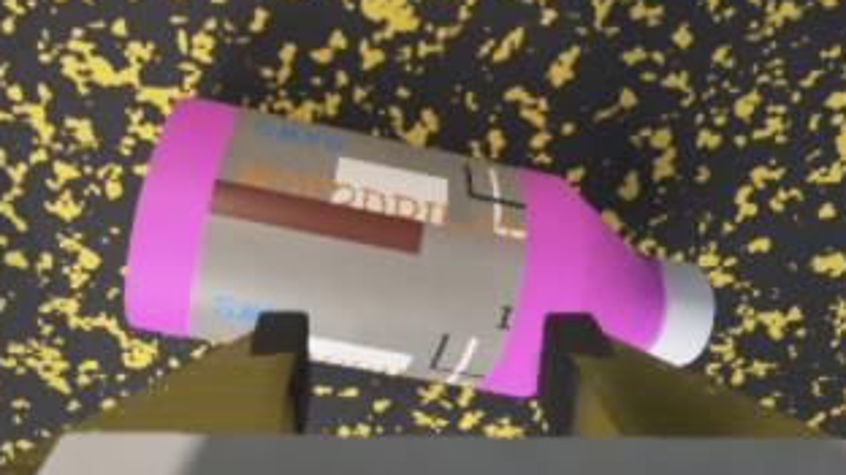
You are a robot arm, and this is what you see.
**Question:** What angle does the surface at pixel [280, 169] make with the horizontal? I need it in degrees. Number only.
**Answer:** 57

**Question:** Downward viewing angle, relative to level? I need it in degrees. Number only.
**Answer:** 61

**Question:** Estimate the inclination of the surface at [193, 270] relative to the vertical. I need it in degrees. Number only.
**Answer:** 84

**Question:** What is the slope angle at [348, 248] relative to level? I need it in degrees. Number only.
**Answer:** 28

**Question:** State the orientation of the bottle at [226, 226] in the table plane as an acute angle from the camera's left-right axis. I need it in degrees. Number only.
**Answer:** 15

